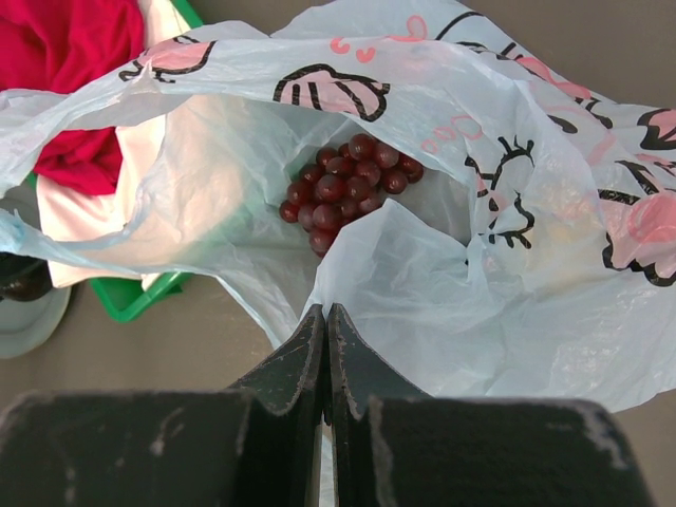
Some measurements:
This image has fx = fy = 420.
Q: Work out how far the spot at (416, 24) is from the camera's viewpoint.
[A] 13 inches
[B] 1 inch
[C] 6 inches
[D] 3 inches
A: A
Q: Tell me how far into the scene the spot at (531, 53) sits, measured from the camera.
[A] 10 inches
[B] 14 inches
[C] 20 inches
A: B
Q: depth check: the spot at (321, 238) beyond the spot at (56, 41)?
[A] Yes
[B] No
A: B
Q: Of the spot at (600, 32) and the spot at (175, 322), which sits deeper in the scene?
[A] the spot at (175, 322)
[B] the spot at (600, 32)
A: A
